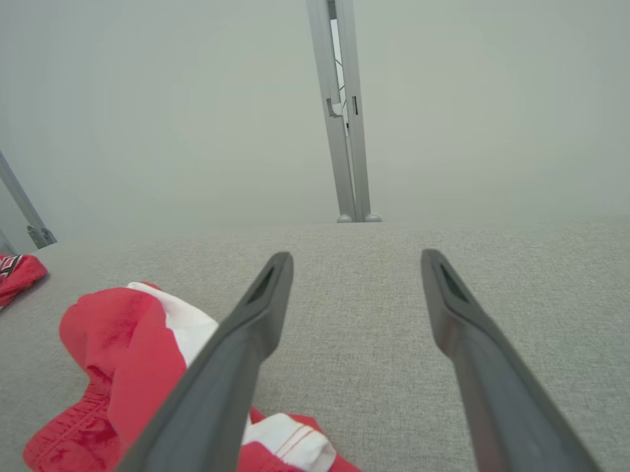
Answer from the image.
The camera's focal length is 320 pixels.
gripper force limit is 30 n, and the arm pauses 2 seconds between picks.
> For this image, determine the depth of the metal post at (355, 131). Use inches. Answer in JSON.
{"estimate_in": 26.2}
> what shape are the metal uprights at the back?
they're long, straight and narrow.
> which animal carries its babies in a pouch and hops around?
a kangaroo
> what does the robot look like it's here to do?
probably handling or folding clothes
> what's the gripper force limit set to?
30 n
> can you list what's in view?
there's some red and white fabric, another bit of red fabric at the left edge, a grey surface, metal posts, a pale wall and two gripper fingers.
